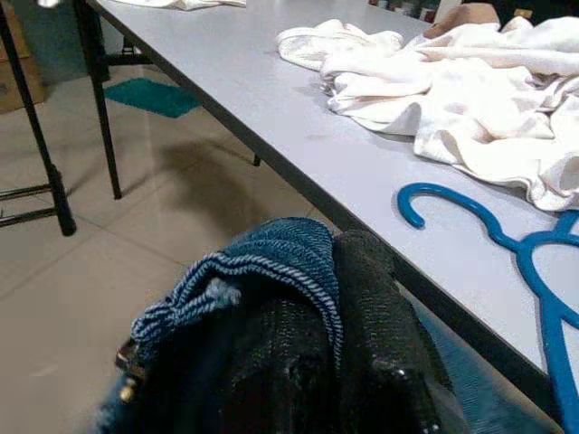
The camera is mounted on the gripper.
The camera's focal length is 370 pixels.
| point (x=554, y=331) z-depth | 159 mm. |
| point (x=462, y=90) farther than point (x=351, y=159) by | 50 mm. |
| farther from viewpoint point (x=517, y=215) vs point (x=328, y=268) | Point (x=517, y=215). |
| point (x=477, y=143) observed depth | 275 mm. |
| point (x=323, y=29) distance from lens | 476 mm. |
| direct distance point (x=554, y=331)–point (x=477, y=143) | 160 mm. |
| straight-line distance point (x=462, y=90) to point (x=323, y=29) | 240 mm. |
